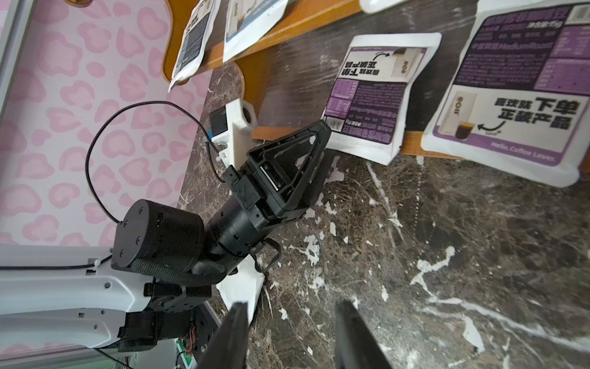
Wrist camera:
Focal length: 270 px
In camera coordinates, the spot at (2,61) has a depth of 498 mm.
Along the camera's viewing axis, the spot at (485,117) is 192 mm out.
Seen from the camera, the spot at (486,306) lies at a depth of 207 mm.
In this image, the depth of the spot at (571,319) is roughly 175 mm.
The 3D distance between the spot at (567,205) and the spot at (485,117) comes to 72 mm.
